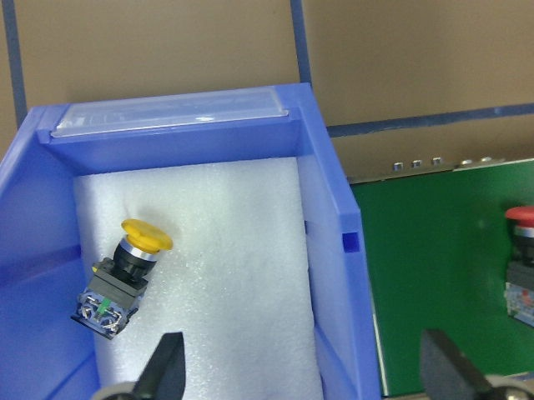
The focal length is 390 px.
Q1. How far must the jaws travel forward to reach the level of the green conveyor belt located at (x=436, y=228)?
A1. 10 cm

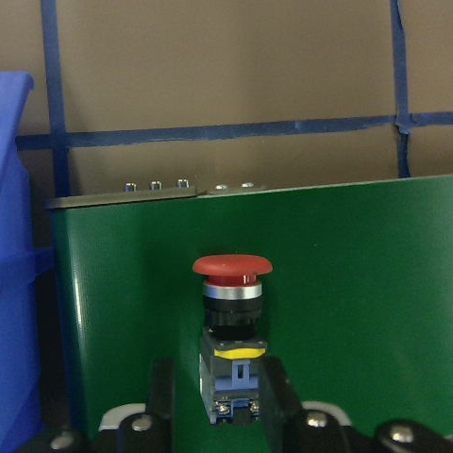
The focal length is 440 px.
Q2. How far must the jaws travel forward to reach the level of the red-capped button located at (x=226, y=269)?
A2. 6 cm

